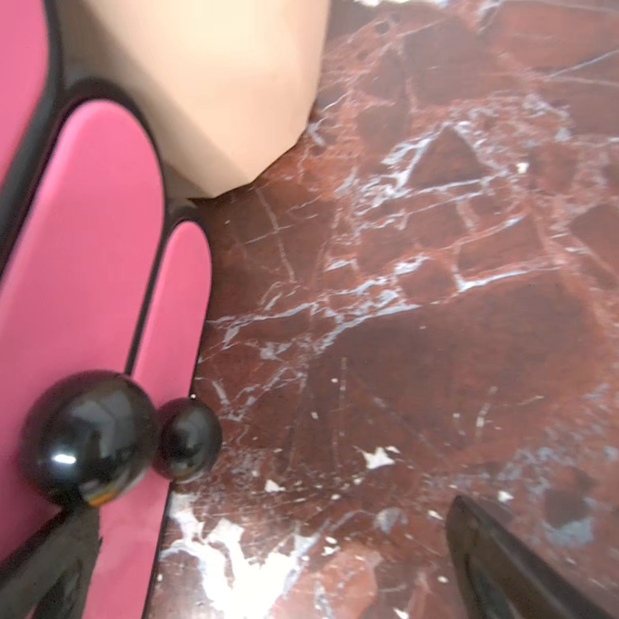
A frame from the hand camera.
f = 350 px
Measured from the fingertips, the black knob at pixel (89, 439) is 5.0 cm away.
